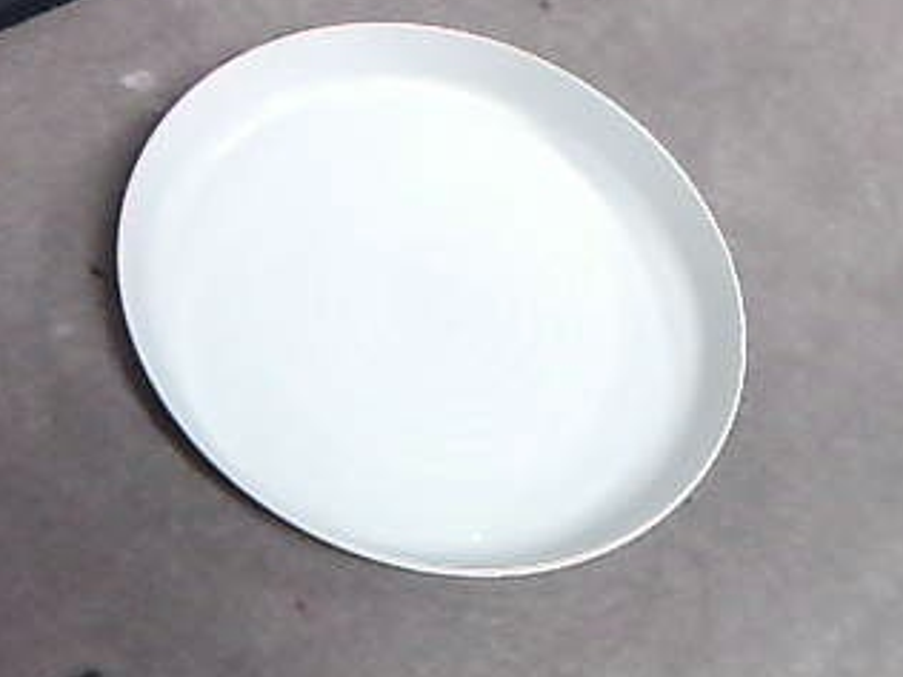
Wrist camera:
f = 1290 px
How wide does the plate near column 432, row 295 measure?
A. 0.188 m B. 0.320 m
A. 0.188 m
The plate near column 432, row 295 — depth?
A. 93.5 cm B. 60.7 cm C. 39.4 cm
C. 39.4 cm
